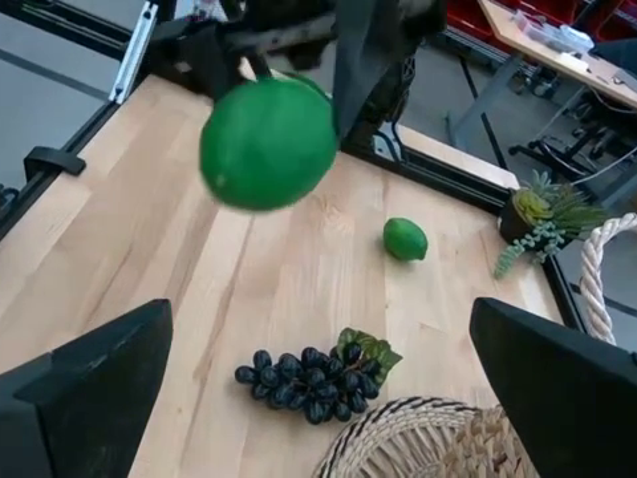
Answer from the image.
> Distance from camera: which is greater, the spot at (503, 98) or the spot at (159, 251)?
The spot at (503, 98) is the more distant one.
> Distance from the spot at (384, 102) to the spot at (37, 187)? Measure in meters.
~0.487 m
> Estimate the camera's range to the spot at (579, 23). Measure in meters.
Estimated at 3.632 m.
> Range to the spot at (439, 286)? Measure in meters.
About 0.603 m.
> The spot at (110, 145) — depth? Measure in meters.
It's roughly 0.519 m from the lens.
